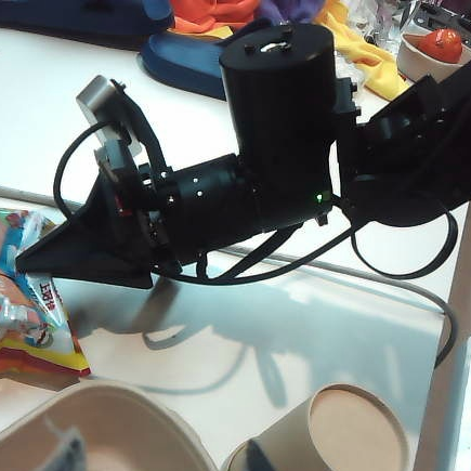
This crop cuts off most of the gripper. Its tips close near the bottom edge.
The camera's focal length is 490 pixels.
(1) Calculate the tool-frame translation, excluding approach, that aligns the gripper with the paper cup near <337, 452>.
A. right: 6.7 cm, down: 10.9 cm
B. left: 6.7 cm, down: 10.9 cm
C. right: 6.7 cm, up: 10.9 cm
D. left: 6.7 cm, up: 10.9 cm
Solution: A. right: 6.7 cm, down: 10.9 cm
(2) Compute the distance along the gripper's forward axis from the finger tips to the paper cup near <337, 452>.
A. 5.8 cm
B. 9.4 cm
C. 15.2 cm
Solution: B. 9.4 cm
